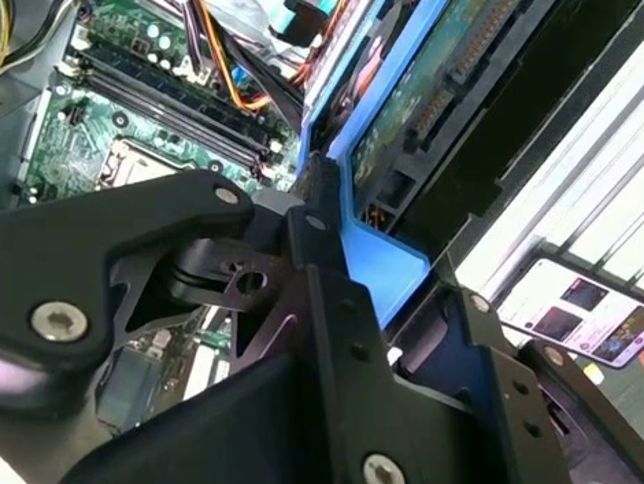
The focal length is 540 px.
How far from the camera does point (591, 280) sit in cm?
46.9

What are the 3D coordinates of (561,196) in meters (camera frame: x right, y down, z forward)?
(0.197, -0.037, 0.442)

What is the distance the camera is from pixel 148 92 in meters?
0.38

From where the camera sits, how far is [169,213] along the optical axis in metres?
0.09

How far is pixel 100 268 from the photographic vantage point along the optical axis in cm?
7.6

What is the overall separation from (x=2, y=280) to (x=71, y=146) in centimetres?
37.8

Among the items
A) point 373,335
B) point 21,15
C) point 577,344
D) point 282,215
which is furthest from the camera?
point 577,344

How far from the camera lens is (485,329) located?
0.11 meters

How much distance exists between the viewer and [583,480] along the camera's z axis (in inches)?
3.82

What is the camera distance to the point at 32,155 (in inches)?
16.22

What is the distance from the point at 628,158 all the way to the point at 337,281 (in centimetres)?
41.5

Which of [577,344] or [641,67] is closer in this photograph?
[641,67]

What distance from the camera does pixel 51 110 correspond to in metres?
0.39

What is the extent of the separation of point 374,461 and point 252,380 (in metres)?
0.02

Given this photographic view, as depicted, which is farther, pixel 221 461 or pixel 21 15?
pixel 21 15

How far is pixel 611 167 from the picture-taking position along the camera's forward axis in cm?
42.8

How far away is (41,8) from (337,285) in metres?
0.37

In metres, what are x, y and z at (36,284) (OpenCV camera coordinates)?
(-0.036, 0.005, 0.068)

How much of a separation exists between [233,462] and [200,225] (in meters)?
0.05

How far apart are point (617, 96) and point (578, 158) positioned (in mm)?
52

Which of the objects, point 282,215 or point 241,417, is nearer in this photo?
point 241,417

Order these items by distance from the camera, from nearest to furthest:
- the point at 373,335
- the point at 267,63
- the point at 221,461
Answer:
the point at 221,461 → the point at 373,335 → the point at 267,63

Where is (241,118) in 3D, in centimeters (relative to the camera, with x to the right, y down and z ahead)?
(-5.7, -8.7, 38.5)
